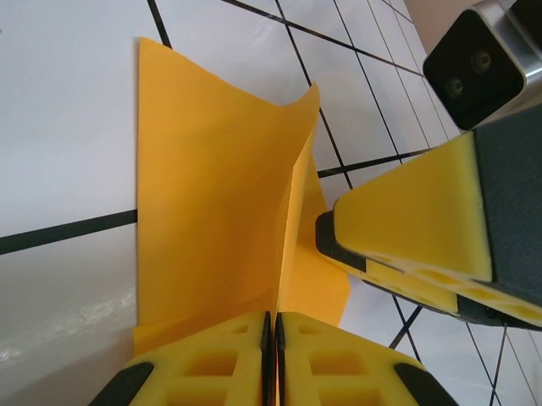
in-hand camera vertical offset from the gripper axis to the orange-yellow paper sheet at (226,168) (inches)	up 1
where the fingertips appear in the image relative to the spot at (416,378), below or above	above
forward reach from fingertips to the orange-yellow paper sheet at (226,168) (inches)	2
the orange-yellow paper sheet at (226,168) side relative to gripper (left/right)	left
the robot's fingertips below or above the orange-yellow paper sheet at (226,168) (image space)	below
